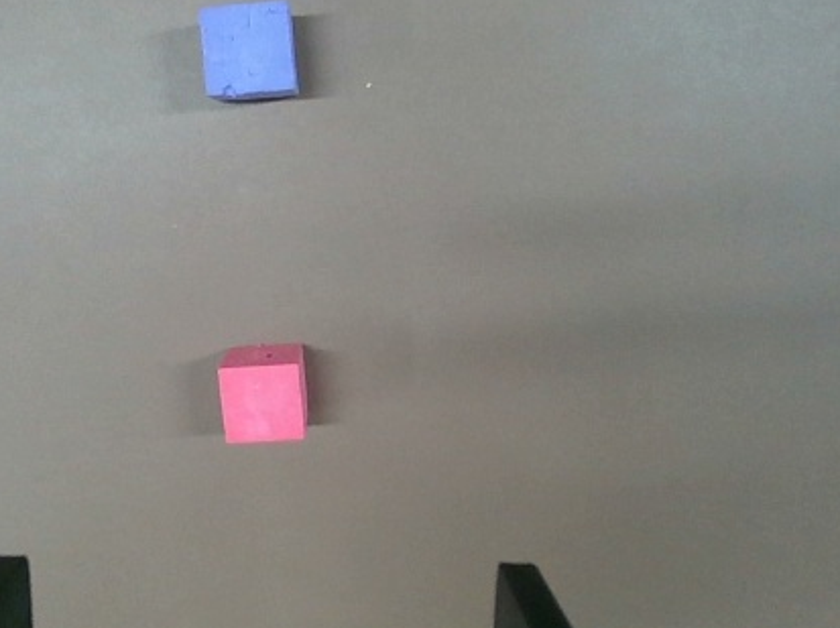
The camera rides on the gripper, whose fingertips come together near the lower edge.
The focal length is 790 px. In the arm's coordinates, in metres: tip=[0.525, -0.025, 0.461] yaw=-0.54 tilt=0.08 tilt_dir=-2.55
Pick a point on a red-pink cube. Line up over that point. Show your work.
Red-pink cube: pixel (259, 377)
Spot straight below the gripper: (319, 295)
Gap right in the image ≈ -0.044 m
Gap up in the image ≈ -0.052 m
Image right, in the arm's axes = (cos(yaw), sin(yaw)) = (cos(-0.54), sin(-0.54)) = (0.858, -0.514)
Image up, in the arm's axes = (-sin(yaw), cos(yaw)) = (0.514, 0.858)
Move = gap right × image right + gap up × image up = -0.044 × (0.858, -0.514) + (-0.052) × (0.514, 0.858) = (-0.064, -0.022) m
Goal = tip + move = (0.525, -0.025) + (-0.064, -0.022) = (0.461, -0.047) m
Length of the move = √((-0.064)² + (-0.022)²) = 0.068 m
Lined up already (within 0.02 m)? 0.068 ≥ 0.02, so no
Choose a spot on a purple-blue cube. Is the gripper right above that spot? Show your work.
Purple-blue cube: pixel (251, 66)
Spot straight below the gripper: (319, 295)
Gap right in the image ≈ -0.042 m
Gap up in the image ≈ 0.168 m
Image right, in the arm's axes = (cos(yaw), sin(yaw)) = (cos(-0.54), sin(-0.54)) = (0.858, -0.514)
Image up, in the arm's axes = (-sin(yaw), cos(yaw)) = (0.514, 0.858)
Move = gap right × image right + gap up × image up = -0.042 × (0.858, -0.514) + 0.168 × (0.514, 0.858) = (0.050, 0.166) m
Goal = tip + move = (0.525, -0.025) + (0.050, 0.166) = (0.575, 0.141) m
Length of the move = √(0.050² + 0.166²) = 0.173 m
Lined up (within 0.02 m)? 0.173 ≥ 0.02, so no
